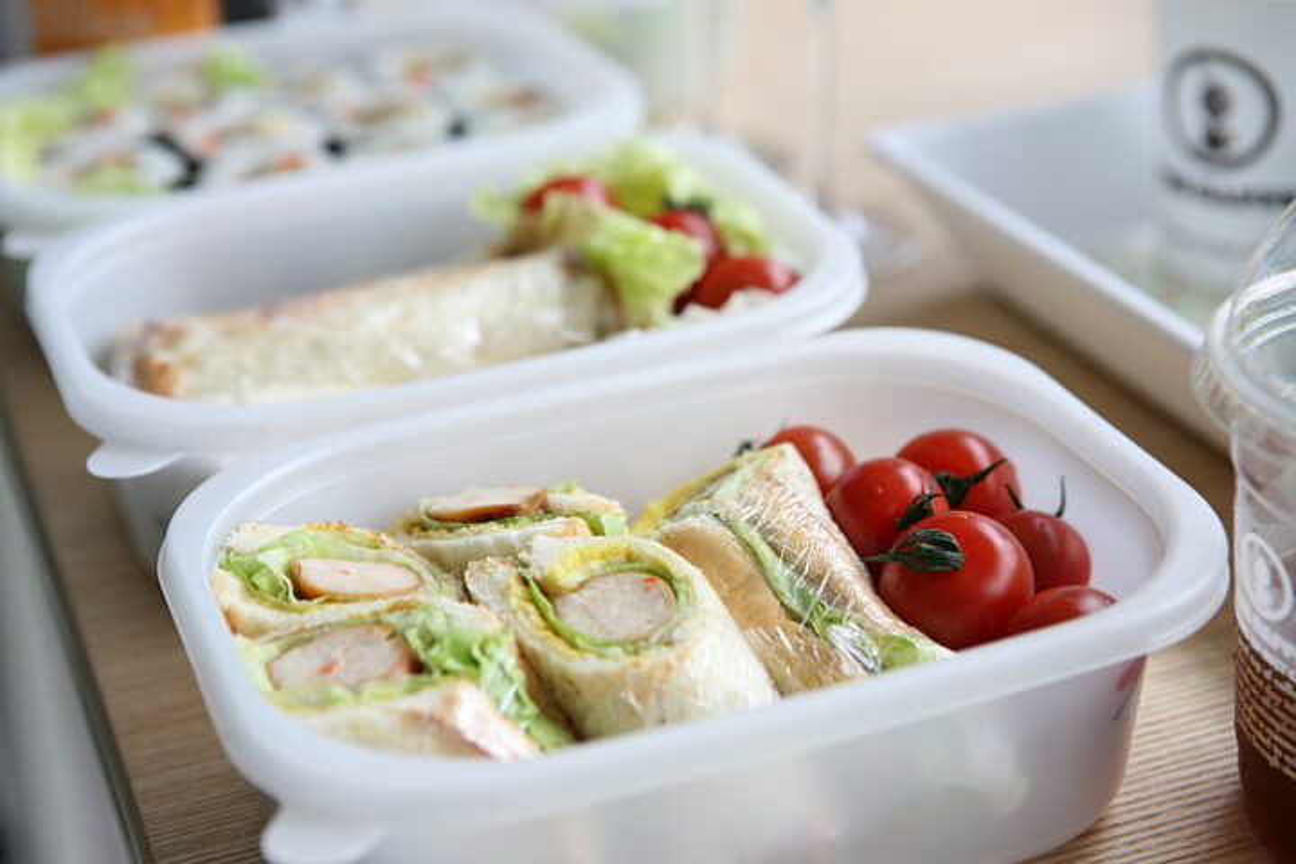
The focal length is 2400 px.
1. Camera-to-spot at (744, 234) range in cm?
~54 cm
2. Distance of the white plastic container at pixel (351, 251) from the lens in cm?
~59 cm
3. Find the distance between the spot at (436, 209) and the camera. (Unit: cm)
~59 cm
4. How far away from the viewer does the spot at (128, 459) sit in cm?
~46 cm
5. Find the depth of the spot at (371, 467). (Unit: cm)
~45 cm
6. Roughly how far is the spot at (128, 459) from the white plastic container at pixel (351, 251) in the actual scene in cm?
~13 cm
